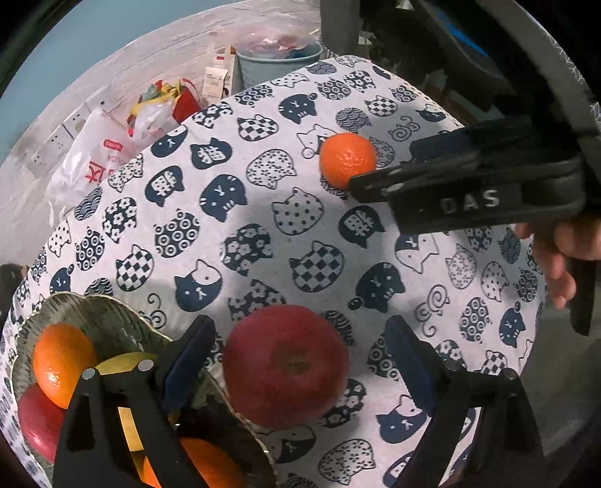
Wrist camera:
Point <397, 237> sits 18 centimetres from the camera.
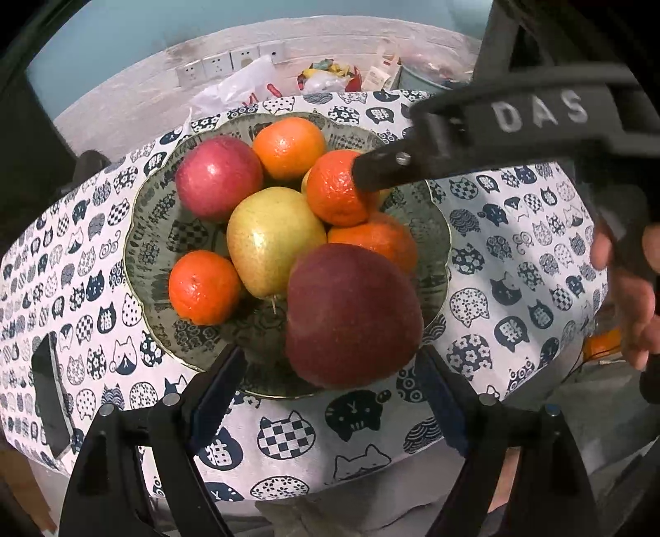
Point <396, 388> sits 17 centimetres from the camera.
